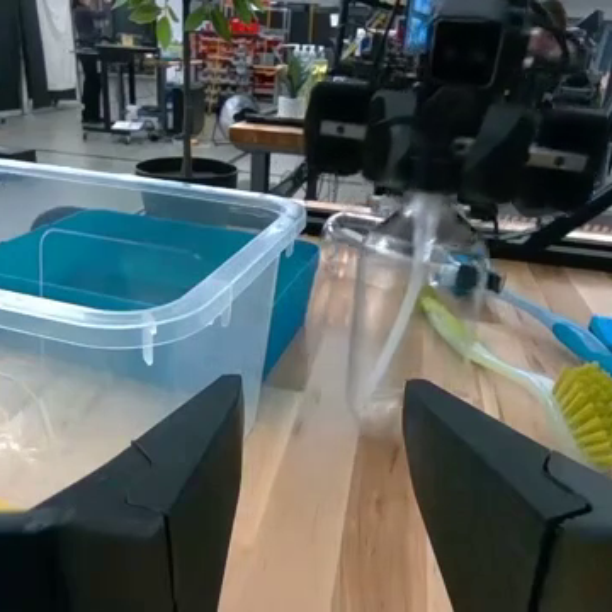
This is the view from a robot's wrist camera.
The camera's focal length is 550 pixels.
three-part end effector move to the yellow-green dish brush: Right 0.184 meters, down 0.128 meters and forward 0.202 meters.
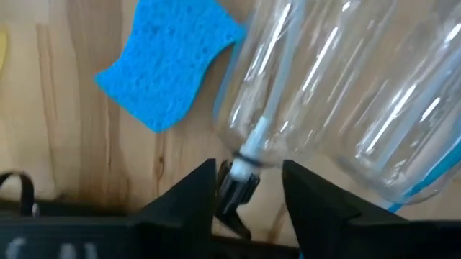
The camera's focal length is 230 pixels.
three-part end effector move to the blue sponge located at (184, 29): Left 0.043 meters, up 0.067 meters and forward 0.076 meters.
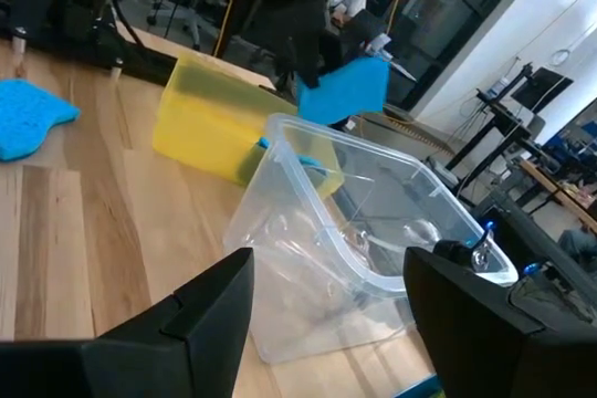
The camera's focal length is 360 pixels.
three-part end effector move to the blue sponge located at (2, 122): Left 0.276 meters, up 0.009 meters and forward 0.223 meters.
